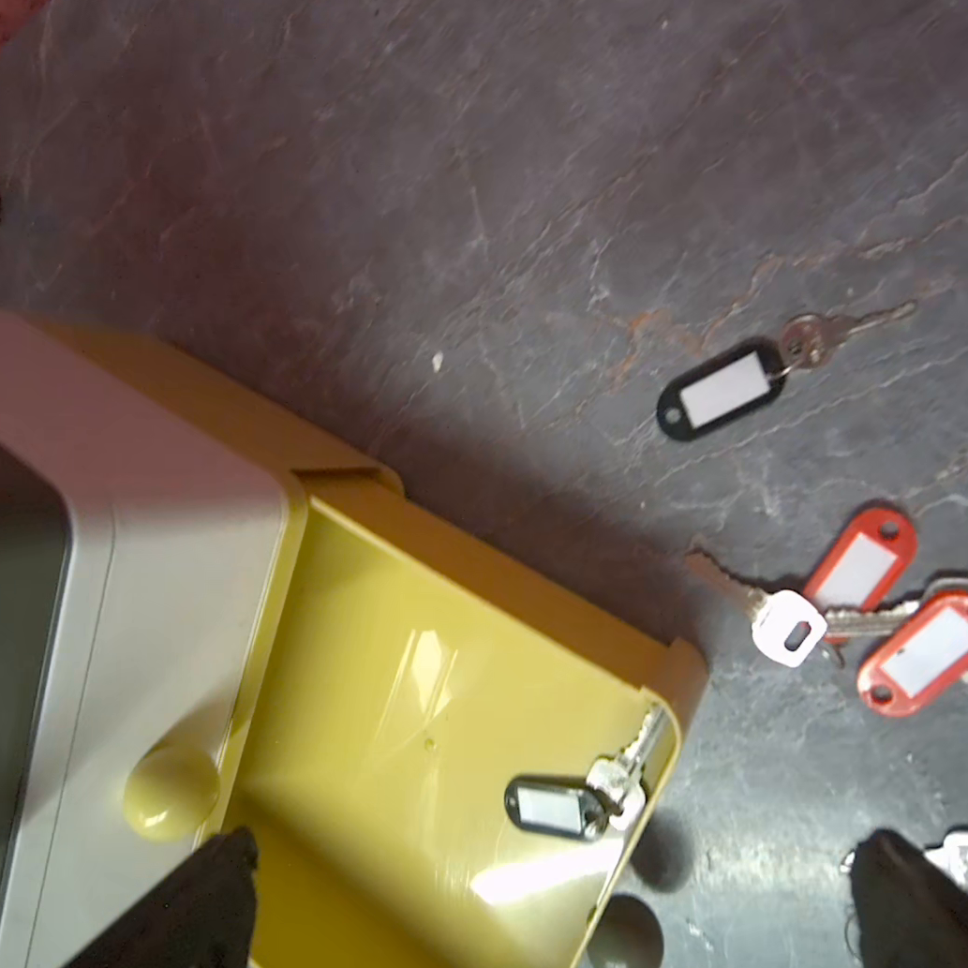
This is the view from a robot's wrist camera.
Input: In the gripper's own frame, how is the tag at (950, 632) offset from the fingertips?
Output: The gripper should go 132mm right, 37mm down and 107mm forward.
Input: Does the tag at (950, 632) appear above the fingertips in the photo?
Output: Yes.
